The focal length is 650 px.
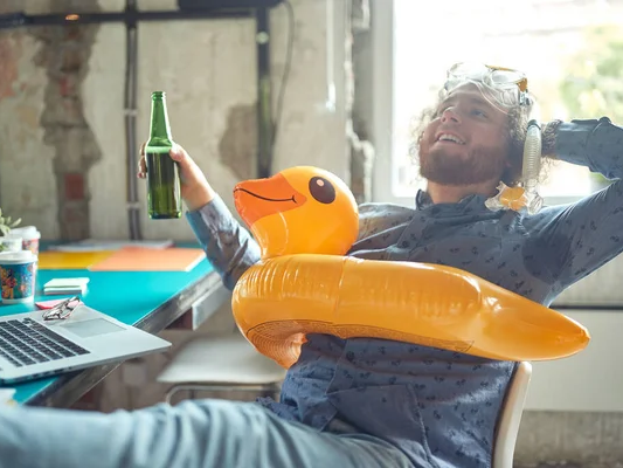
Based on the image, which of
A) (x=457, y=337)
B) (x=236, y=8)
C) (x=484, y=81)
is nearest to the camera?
(x=457, y=337)

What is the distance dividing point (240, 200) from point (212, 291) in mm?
498

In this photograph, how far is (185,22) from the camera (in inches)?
89.8

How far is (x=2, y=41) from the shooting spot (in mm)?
2376

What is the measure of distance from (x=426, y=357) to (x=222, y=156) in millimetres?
1321

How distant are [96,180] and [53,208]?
0.20 metres

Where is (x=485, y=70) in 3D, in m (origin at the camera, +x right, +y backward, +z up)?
(0.39, -1.47, 0.37)

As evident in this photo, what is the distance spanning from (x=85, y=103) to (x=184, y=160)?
3.33ft

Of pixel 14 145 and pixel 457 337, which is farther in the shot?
pixel 14 145

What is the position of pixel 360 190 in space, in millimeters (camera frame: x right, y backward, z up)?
(173, -2278, 154)

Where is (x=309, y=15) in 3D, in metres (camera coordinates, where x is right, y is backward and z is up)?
(-0.01, -2.22, 0.75)

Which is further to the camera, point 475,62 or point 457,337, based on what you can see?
point 475,62

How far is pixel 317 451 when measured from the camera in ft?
3.40

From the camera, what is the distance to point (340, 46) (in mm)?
2226

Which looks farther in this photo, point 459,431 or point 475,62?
point 475,62

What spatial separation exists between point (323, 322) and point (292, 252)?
0.19 meters

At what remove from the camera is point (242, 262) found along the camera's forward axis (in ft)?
5.14

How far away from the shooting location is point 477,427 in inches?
47.8

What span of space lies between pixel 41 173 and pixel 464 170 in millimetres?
1682

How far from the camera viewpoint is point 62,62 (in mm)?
2359

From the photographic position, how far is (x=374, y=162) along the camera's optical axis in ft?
7.78

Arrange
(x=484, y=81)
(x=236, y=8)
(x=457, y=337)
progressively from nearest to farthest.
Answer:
(x=457, y=337)
(x=484, y=81)
(x=236, y=8)

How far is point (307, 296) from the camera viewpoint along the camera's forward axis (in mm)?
1191
